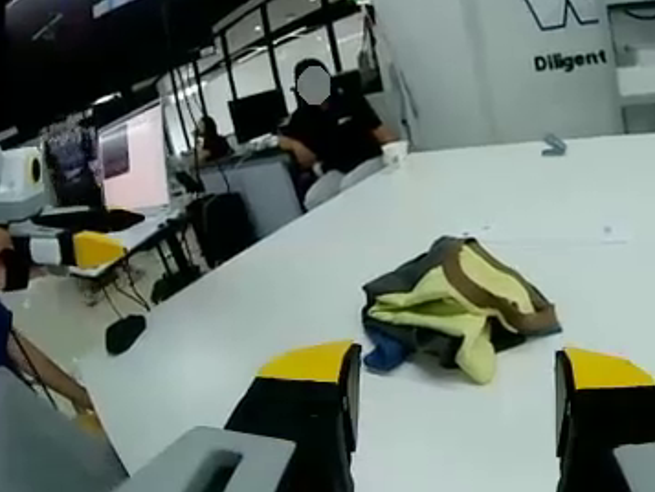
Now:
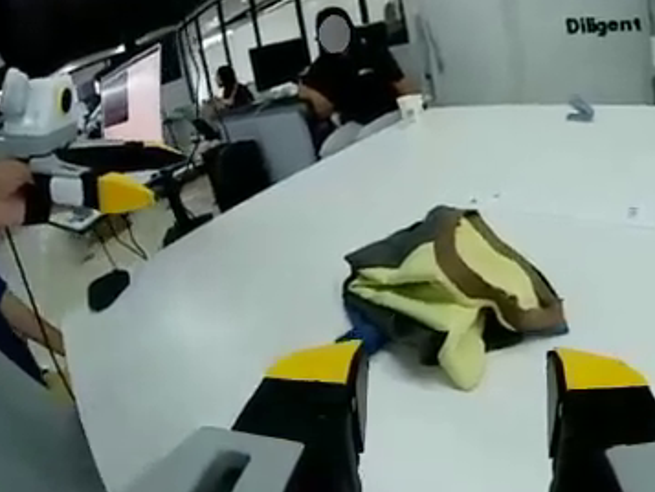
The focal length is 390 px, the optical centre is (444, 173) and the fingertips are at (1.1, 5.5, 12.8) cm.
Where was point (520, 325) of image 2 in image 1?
[521, 327]
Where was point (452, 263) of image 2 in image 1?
[460, 281]
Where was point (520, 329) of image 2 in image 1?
[521, 331]
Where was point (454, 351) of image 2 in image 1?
[469, 352]
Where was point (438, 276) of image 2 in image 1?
[451, 292]
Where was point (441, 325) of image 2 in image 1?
[457, 331]
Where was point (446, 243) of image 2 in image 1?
[453, 266]
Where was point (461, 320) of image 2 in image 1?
[473, 326]
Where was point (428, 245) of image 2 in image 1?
[437, 269]
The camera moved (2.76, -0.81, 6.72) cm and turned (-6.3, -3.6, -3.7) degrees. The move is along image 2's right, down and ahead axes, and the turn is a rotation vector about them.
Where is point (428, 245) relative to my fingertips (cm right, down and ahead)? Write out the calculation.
Same point in image 1: (437, 269)
Lens distortion: small
With the camera's turn undone = (437, 269) rotated by (6.3, 3.6, 3.7) degrees = (457, 225)
Disparity in x = 457 - 428 = 29 px
Pixels from centre = 457 - 444 = 13 px
Depth = (focal length · move right - pixels from centre · move ahead) / disparity = (390 · 2.76 - 13 · 6.72) / 29 = (1076.4 - 87.36) / 29 = 989.04 / 29 = 34.1 cm
Right of the camera = (x - centre x) · depth / focal length = (428 - 444) · 34.1 / 390 = -1.4 cm
Down from the camera = (y - centre y) · depth / focal length = (245 - 173) · 34.1 / 390 = 6.3 cm
Offset = (right, down, depth) - fingertips = (-1.4, 6.3, 34.1) - (1.1, 5.5, 12.8) = (-2.5, 0.8, 21.3) cm
Between the fingers? no
